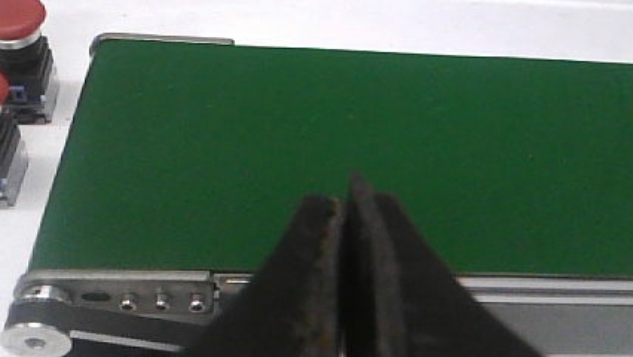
Question: I need to center on the red button located at (8,17). Shift left or right?
Answer: Left.

Question: Would moving the gripper 60 cm in its pointing direction leave it still before the red button located at (8,17)? True or false?
Answer: False.

